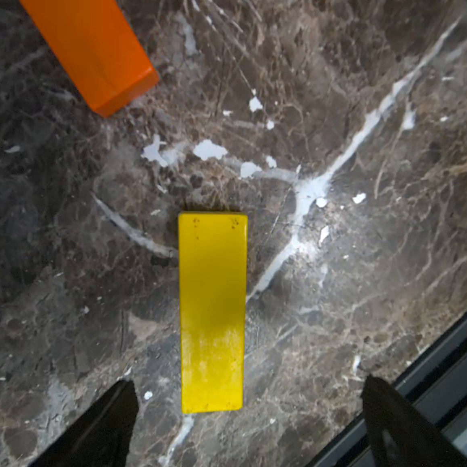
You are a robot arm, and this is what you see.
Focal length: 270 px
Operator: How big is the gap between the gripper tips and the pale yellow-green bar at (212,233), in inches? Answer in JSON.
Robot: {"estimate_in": 2.3}
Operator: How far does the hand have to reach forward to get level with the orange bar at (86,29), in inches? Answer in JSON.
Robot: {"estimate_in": 2.3}
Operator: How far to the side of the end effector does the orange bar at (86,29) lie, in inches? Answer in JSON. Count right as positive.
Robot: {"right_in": -2.3}
